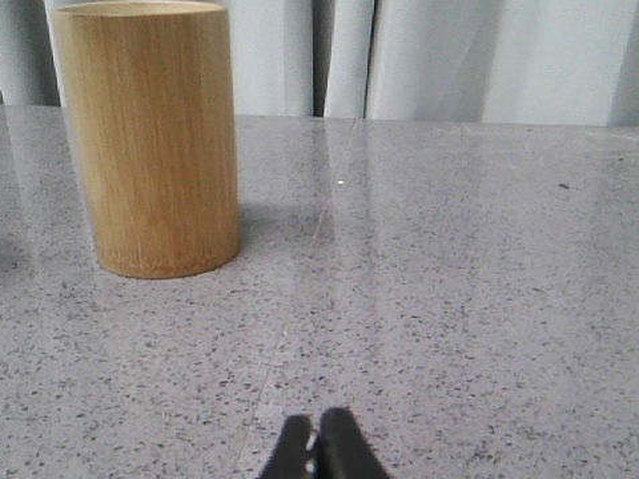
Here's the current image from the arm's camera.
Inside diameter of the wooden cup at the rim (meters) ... 0.075
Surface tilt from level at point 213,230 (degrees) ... 90
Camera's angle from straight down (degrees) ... 67
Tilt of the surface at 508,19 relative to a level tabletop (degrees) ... 90
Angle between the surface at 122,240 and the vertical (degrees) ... 3
